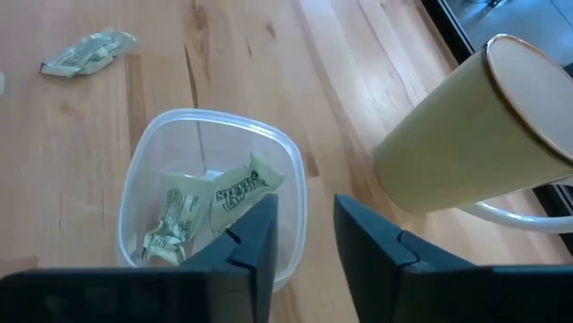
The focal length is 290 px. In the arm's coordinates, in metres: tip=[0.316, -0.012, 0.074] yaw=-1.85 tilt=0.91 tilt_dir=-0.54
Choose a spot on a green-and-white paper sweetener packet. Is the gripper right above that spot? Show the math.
Green-and-white paper sweetener packet: pixel (243, 184)
Spot straight below the gripper: (256, 255)
Error right in the image ≈ -0.016 m
Error up in the image ≈ 0.035 m
Image right, in the arm's axes = (cos(yaw), sin(yaw)) = (cos(-1.85), sin(-1.85)) = (-0.276, -0.961)
Image up, in the arm's axes = (-sin(yaw), cos(yaw)) = (0.961, -0.276)
Move = error right · image right + error up · image up = -0.016 · (-0.276, -0.961) + 0.035 · (0.961, -0.276) = (0.038, 0.006) m
Target = tip + move = (0.316, -0.012) + (0.038, 0.006) = (0.354, -0.006) m
Length of the move = √(0.038² + 0.006²) = 0.038 m
Lined up (within 0.02 m)? 0.038 ≥ 0.02, so no
